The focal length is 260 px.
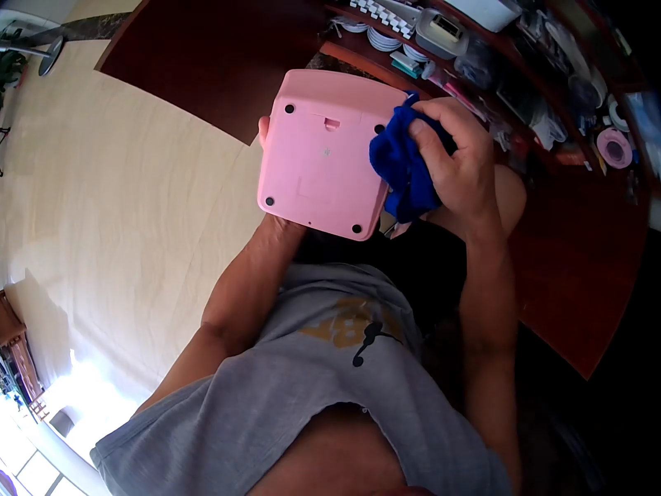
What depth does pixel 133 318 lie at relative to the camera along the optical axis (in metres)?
0.936

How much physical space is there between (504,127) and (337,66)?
0.610 meters

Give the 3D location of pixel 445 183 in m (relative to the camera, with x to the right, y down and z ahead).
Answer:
(0.105, -0.058, 0.209)

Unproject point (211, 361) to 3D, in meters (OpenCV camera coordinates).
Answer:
(-0.140, 0.135, 0.259)

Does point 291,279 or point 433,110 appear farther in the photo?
point 291,279

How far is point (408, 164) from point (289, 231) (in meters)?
0.172

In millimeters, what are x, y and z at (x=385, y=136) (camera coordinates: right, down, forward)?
(52, -101, 214)

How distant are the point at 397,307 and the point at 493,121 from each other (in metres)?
0.712

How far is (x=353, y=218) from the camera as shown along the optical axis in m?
0.275

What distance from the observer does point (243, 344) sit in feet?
1.116

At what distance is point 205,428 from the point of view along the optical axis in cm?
14.6

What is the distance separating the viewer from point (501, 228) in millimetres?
237

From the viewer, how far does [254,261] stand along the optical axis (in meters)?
0.323

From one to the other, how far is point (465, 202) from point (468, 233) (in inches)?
1.68

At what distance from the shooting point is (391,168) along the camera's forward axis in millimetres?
231

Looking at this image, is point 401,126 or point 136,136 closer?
point 401,126

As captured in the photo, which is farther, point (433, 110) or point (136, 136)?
point (136, 136)

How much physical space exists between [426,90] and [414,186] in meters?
0.687

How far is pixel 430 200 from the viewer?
0.244 metres

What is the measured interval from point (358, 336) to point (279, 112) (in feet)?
0.907

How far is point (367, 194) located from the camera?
259 millimetres

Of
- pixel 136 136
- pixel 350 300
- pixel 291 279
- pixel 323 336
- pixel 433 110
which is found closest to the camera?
pixel 433 110

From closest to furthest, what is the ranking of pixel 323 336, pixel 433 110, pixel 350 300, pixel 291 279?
1. pixel 433 110
2. pixel 323 336
3. pixel 350 300
4. pixel 291 279
